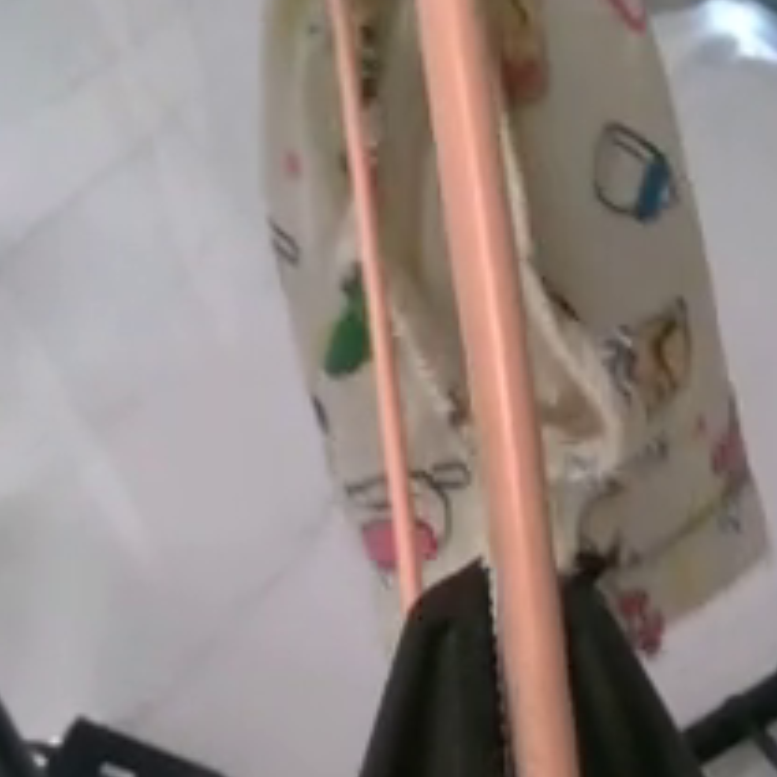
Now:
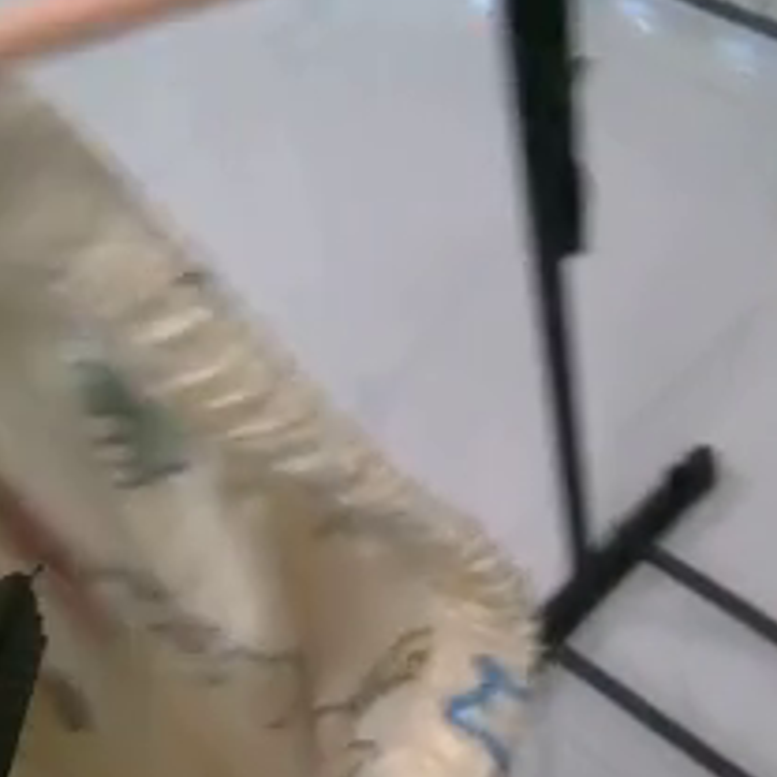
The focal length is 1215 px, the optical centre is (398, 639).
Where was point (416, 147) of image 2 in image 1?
[725, 246]
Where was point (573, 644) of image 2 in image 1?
[772, 731]
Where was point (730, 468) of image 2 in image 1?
out of view
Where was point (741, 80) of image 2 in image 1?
out of view
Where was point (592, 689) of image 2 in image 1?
out of view
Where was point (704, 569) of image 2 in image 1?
out of view
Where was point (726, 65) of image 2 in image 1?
out of view
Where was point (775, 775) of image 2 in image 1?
out of view
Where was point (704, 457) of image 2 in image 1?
out of view
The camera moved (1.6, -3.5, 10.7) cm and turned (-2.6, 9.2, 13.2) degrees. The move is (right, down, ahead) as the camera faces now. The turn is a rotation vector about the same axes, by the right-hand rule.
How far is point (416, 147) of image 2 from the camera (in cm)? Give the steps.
Match in image 1: (725, 246)
Lens distortion: small
Corrected for the turn = (725, 246) rotated by (2.6, -9.2, -13.2) degrees = (425, 153)
Parallax in x = 425 − 416 = 9 px, too small to triangulate
Estimated depth ≈ 157.3 cm
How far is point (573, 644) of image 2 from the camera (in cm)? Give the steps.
Match in image 1: (772, 731)
Lens distortion: small
Corrected for the turn = (772, 731) rotated by (2.6, -9.2, -13.2) degrees = (572, 611)
Parallax in y = 611 − 644 = -33 px
Pixels from centre = 611 − 639 = -28 px
Depth = (focal length × move down − pixels from centre × move ahead) / parallax = (1215 × (-3.5) − (-28) × 10.7) / (-33) = (-4252.5 − (-299.6)) / (-33) = -3952.9 / (-33) = 119.8 cm
